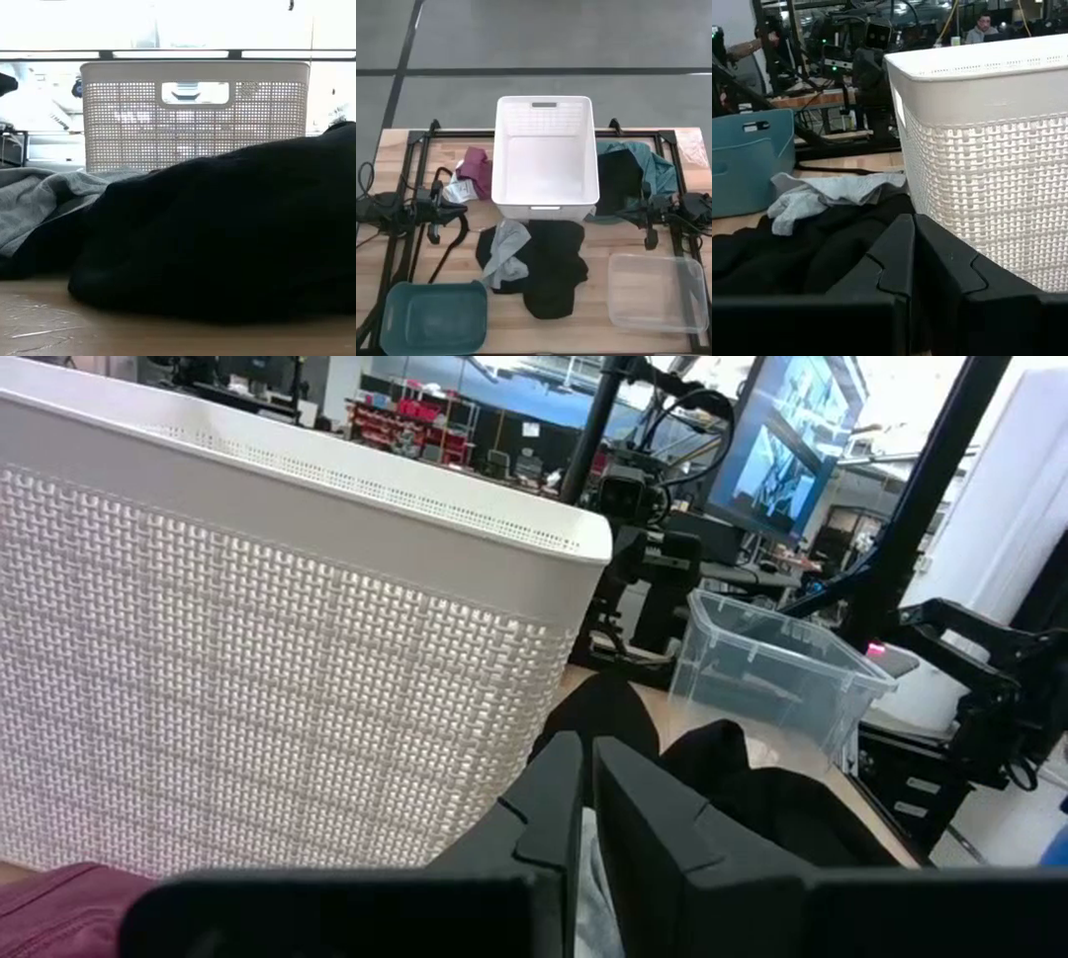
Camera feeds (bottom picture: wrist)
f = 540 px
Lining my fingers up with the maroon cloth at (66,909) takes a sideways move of 0.20 meters left.
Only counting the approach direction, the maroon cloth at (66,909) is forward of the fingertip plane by 0.07 meters.
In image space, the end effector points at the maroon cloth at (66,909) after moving down.
